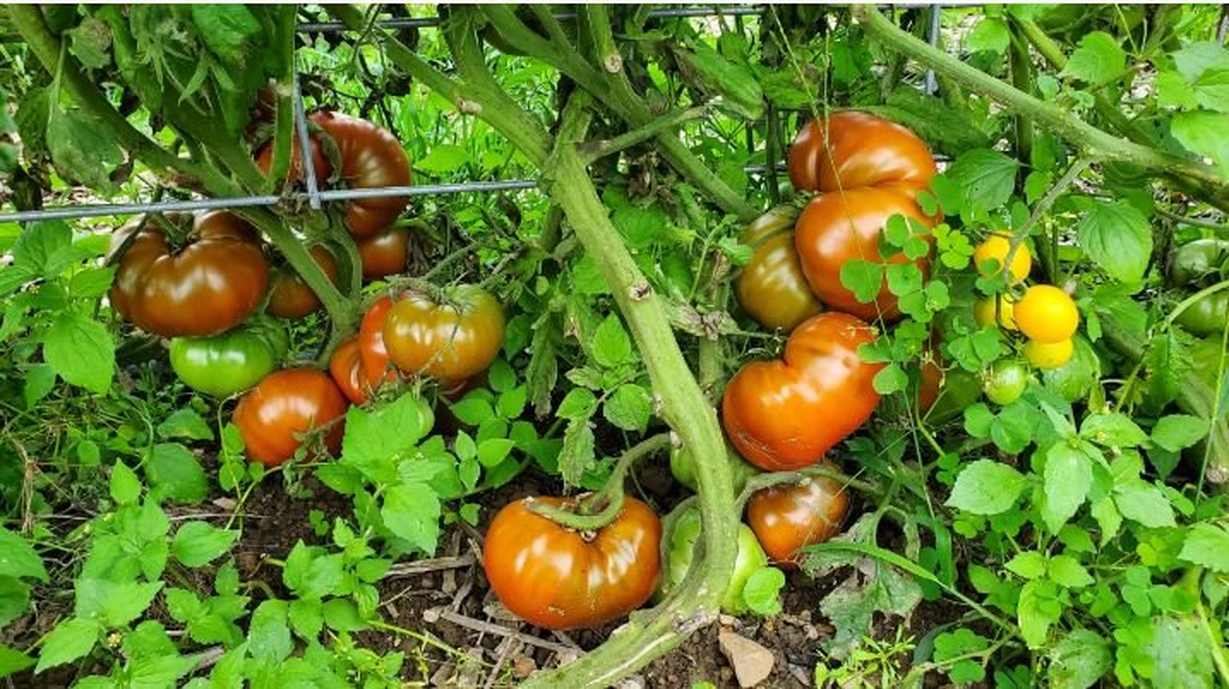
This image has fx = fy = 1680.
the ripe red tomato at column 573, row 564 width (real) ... 3.6 inches
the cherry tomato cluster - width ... 2.0 inches
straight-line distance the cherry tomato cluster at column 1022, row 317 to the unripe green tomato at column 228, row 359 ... 17.5 inches
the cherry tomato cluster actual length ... 3.0 inches
